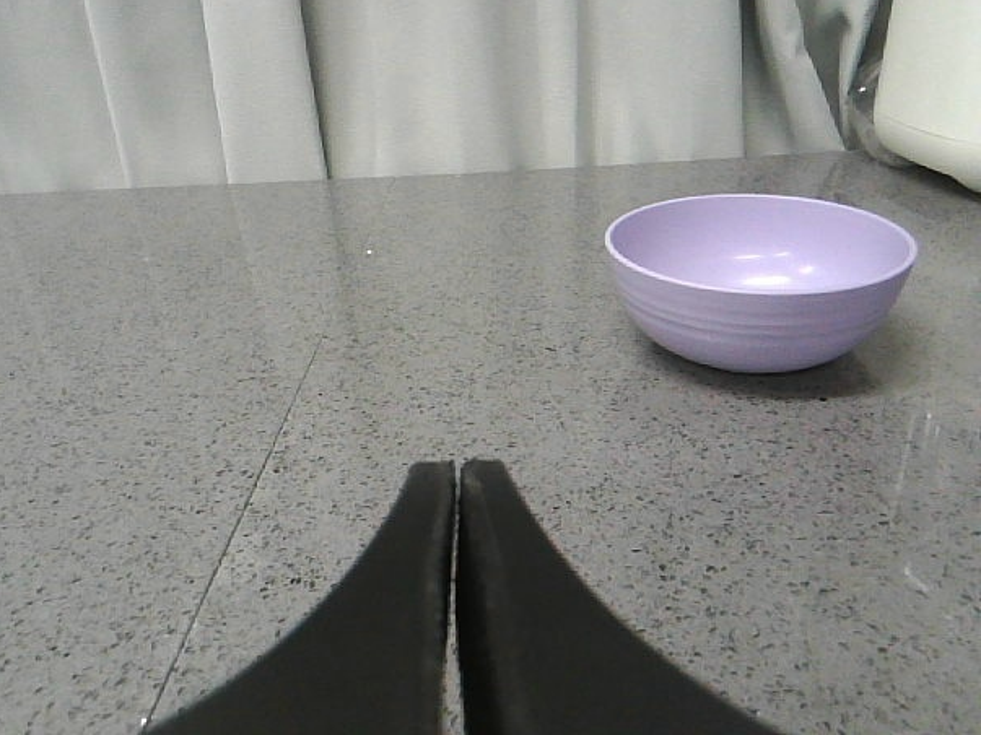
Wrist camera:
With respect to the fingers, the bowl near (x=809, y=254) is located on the right.
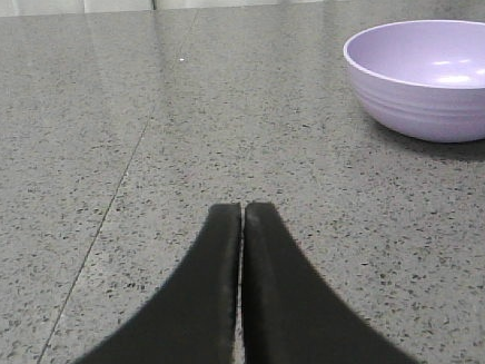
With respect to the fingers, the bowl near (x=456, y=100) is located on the right.
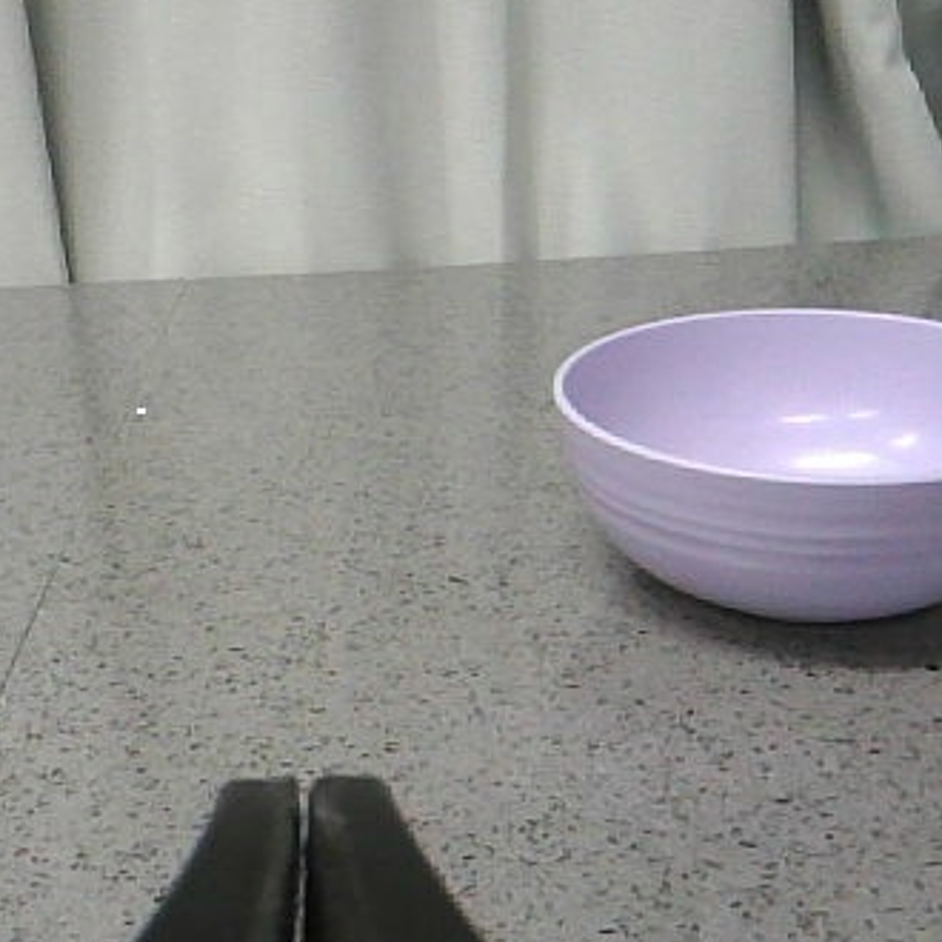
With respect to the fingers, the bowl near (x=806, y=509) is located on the right.
